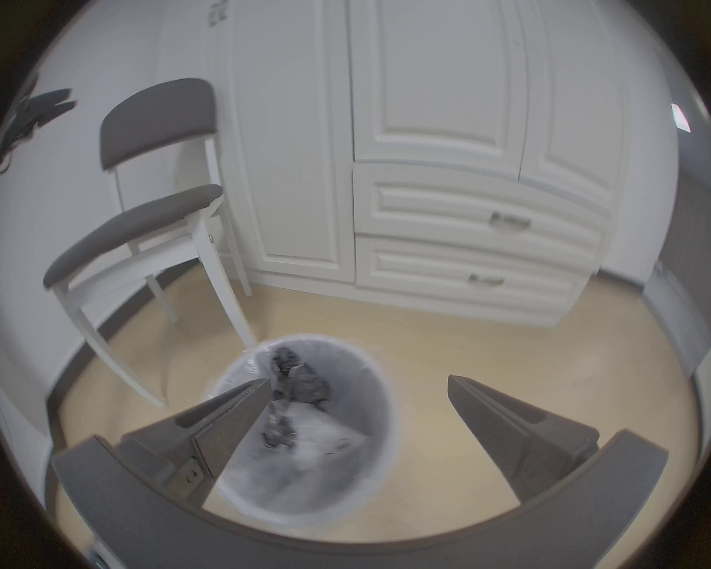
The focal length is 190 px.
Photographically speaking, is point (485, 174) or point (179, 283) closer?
point (485, 174)

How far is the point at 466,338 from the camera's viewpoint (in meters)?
0.54

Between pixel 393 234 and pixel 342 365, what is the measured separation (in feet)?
1.16

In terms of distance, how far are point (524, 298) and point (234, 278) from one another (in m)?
1.14

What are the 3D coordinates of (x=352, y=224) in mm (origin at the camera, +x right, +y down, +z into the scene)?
(-7, -166, 508)

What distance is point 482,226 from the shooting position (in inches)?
15.96

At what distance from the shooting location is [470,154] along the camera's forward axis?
1.091ft

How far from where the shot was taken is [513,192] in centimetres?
33.6

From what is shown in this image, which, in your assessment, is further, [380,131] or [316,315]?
[316,315]

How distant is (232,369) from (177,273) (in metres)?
1.03

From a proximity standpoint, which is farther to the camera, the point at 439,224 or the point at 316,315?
the point at 316,315

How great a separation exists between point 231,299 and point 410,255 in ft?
1.46

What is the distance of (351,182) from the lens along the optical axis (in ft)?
1.45

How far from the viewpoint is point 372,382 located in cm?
21.9

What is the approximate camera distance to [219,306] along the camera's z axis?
0.67 meters

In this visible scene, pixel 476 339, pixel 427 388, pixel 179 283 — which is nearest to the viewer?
pixel 427 388

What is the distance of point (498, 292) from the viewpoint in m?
0.51

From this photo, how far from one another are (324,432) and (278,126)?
0.65 meters

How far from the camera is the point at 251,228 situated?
1.966 ft

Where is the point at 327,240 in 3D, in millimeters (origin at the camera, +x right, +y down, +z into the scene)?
(-80, -131, 558)

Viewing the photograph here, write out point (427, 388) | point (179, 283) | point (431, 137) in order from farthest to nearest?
point (179, 283) > point (427, 388) > point (431, 137)

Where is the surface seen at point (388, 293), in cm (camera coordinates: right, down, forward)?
(11.2, 2.8, 62.9)

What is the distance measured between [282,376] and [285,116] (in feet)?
1.86
